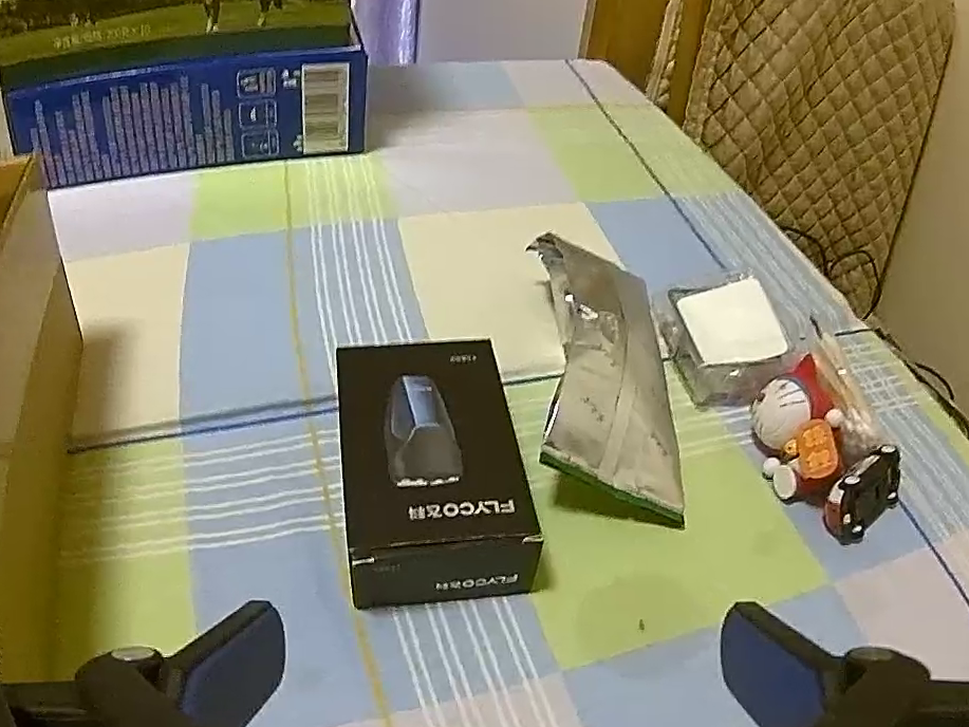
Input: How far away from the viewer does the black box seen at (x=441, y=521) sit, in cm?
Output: Roughly 31.4 cm from the viewpoint.
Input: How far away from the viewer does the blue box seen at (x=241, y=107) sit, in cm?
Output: Roughly 53.6 cm from the viewpoint.
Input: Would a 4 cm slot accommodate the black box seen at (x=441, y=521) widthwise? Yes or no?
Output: no
